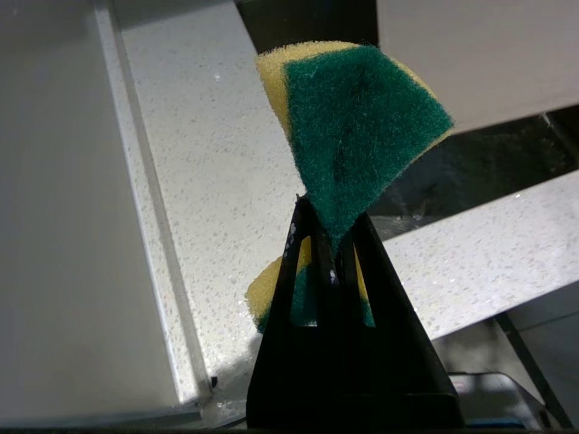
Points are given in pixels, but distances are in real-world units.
[request] What distance separates the point at (164, 104) from the point at (578, 415)?
[reply] The point at (164, 104) and the point at (578, 415) are 109.1 centimetres apart.
[request] how far away is the point at (269, 222) from the camera in this shot
[reply] As far as I can tell, the point at (269, 222) is 39.5 centimetres from the camera.
[request] Find the real distance, not the image one, between the point at (213, 85) and the point at (185, 345).
[reply] The Euclidean distance from the point at (213, 85) to the point at (185, 345) measures 31.1 centimetres.
[request] Depth estimate for the point at (578, 415), please.
[reply] As far as I can tell, the point at (578, 415) is 88.0 centimetres from the camera.
[request] depth from camera for the point at (152, 58)
[reply] The point at (152, 58) appears at a camera distance of 50.2 centimetres.
